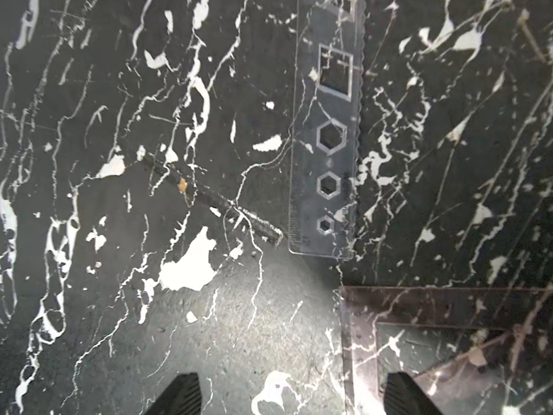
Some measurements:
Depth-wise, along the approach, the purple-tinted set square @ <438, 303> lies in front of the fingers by 1.5in.
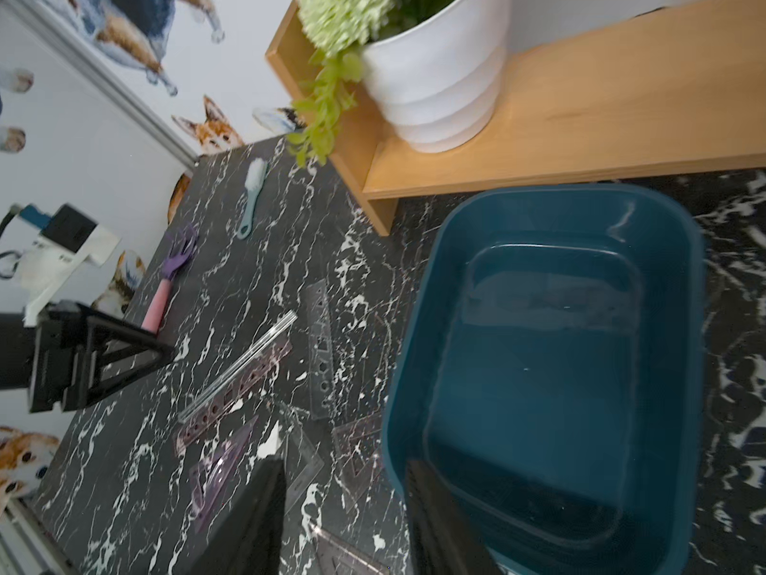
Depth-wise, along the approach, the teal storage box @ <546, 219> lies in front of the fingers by 8.5in.
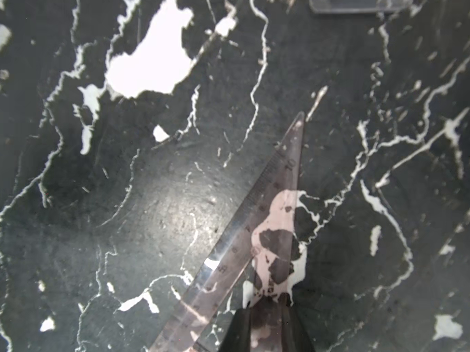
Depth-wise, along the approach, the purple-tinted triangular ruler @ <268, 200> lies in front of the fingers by 0.6in.
